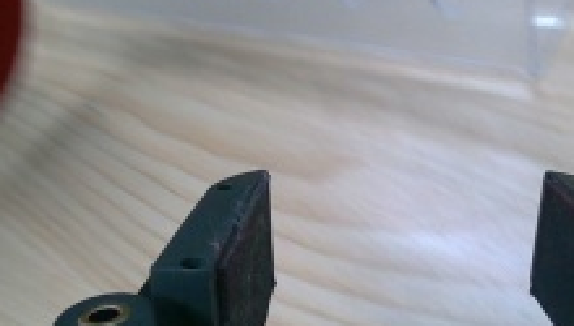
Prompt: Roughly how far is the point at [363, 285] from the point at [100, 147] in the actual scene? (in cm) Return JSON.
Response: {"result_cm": 14.4}

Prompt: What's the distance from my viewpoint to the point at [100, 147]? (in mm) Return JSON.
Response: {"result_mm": 259}

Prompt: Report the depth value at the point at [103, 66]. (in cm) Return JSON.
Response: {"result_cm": 29.8}

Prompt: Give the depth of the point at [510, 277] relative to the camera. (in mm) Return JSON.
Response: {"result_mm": 152}

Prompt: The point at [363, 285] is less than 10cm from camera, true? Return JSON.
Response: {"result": false}

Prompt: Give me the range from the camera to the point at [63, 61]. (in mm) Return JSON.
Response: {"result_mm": 315}

